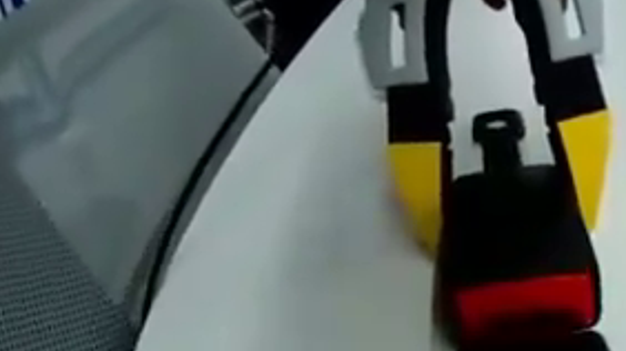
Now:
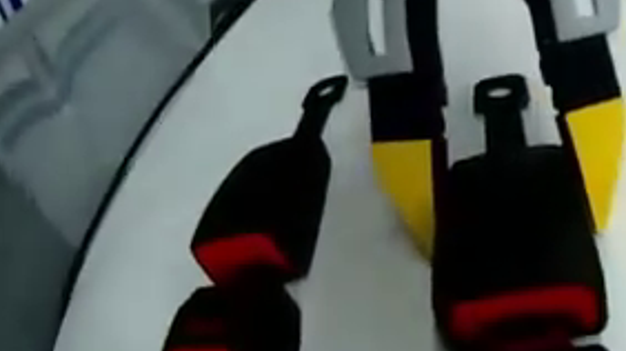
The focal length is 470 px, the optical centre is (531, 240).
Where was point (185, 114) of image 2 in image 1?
[274, 135]
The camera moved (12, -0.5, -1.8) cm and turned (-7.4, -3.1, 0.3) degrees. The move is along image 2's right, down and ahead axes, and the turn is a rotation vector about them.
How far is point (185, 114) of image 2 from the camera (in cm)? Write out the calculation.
Same point in image 1: (274, 135)
Lens distortion: too large to triangulate
Estimated depth: about 29.3 cm
